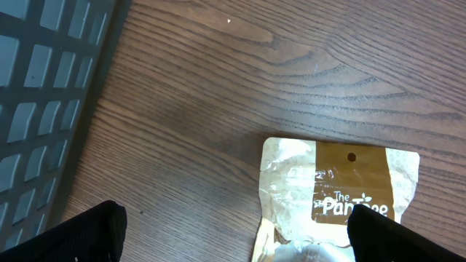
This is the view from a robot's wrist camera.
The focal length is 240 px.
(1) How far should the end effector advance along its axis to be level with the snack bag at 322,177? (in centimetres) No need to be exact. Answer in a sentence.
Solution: The approach-axis offset between the TCP and the snack bag at 322,177 is 8 centimetres.
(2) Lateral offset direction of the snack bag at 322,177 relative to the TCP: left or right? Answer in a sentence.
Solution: Compared with the jaws, the snack bag at 322,177 is off to the right.
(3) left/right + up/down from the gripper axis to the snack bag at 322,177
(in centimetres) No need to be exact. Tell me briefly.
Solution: It's 7 centimetres right and 4 centimetres down.
